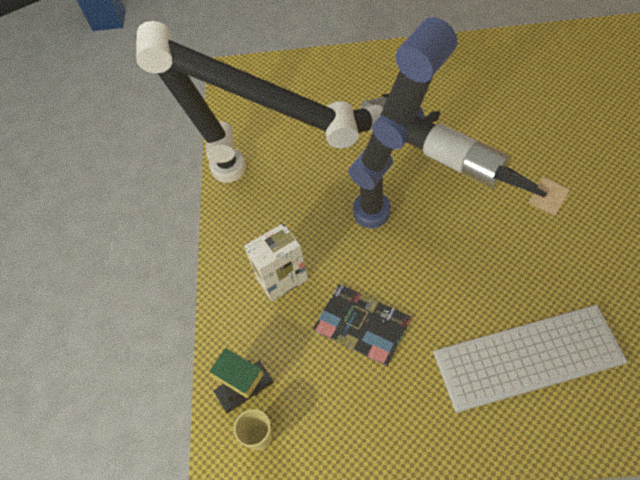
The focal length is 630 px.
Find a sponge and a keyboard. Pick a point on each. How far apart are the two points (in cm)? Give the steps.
Sponge: at (236, 372), depth ≈ 122.7 cm
Keyboard: at (528, 358), depth ≈ 127.3 cm
Difference across the image ≈ 58.3 cm
Depth difference = 127.3 − 122.7 = 4.6 cm
Straight-line distance = √(difference across the image² + depth difference²) = √(58.3² + 4.6²) = 58.5 cm
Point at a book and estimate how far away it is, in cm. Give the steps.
Location: (362, 324)
Edges: (326, 306), (399, 341)
Size in pixels = √((399 − 326)² + (341 − 306)²) = 81 px
Real size ≈ 17.4 cm
Distance from the camera = focal length × real size ÷ size in pixels = 630 × 17.4 ÷ 81 = 135.3 cm
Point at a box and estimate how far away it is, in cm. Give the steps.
Location: (277, 262)
Edges: (255, 275), (300, 249)
Size in pixels = √((300 − 255)² + (275 − 249)²) = 52 px
Real size ≈ 10.9 cm
Distance from the camera = focal length × real size ÷ size in pixels = 630 × 10.9 ÷ 52 = 132.1 cm
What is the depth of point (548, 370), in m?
1.261
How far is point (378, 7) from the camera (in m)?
2.832
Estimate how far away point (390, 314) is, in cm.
135.4
